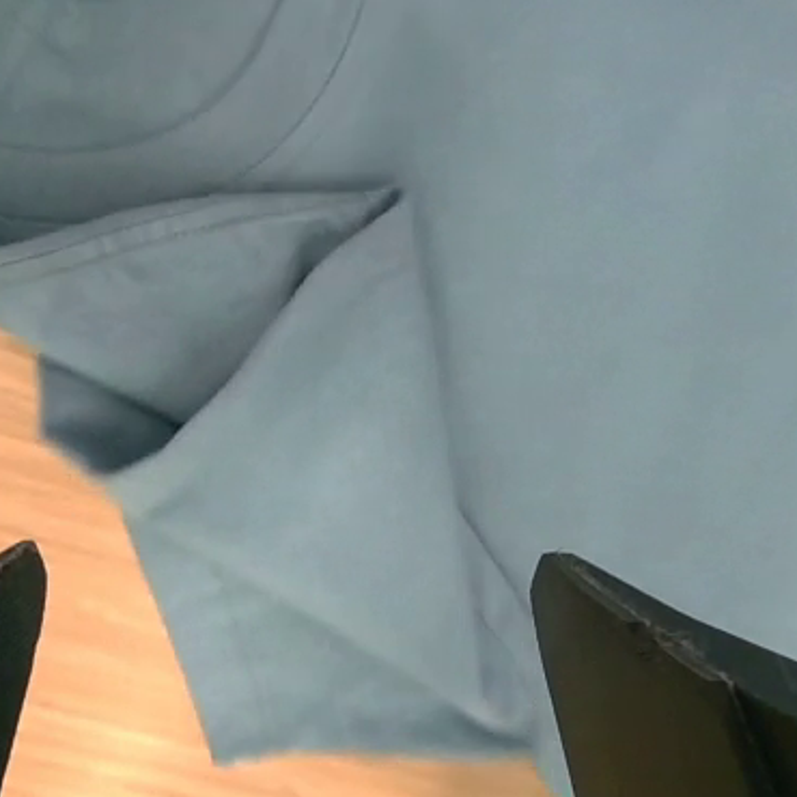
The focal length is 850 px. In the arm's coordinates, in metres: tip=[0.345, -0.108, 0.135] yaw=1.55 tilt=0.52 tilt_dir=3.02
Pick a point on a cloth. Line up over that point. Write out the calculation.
Cloth: at (425, 263)
Spot straight below the gripper: (275, 373)
Gap right in the picture ≈ 0.047 m
Gap up in the picture ≈ 0.034 m
Picture right, in the arm's axes = (cos(yaw), sin(yaw)) = (cos(1.55), sin(1.55)) = (0.021, 1.000)
Picture up, in the arm's axes = (-sin(yaw), cos(yaw)) = (-1.000, 0.021)
Move = gap right × picture right + gap up × picture up = 0.047 × (0.021, 1.000) + 0.034 × (-1.000, 0.021) = (-0.033, 0.048) m
New position = tip + move = (0.345, -0.108) + (-0.033, 0.048) = (0.312, -0.060) m
Length of the move = √((-0.033)² + 0.048²) = 0.058 m
Lined up to begin with (within 0.02 m)? 0.058 ≥ 0.02, so no
